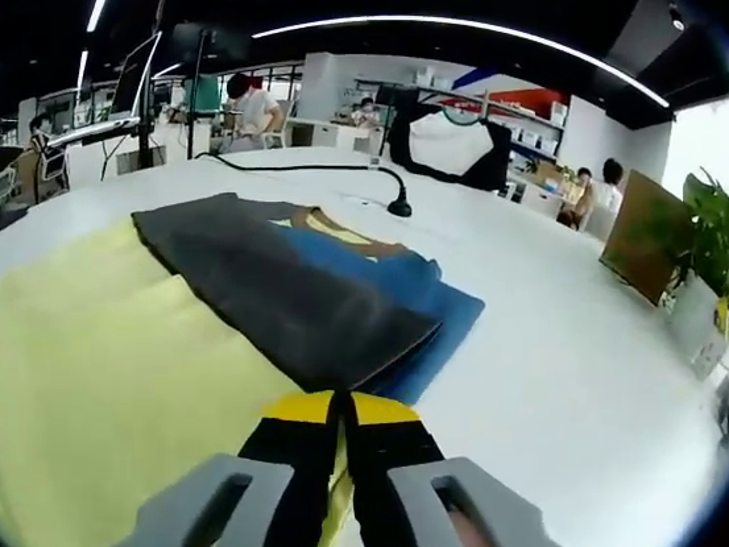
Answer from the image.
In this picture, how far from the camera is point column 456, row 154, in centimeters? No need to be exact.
About 91 cm.
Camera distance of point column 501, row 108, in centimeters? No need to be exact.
About 381 cm.
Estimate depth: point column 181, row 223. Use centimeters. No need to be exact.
About 24 cm.
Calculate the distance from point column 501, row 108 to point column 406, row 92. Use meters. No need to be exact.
About 2.01 m.
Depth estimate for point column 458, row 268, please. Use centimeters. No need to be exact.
About 29 cm.
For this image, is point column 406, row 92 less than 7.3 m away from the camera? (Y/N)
Y.
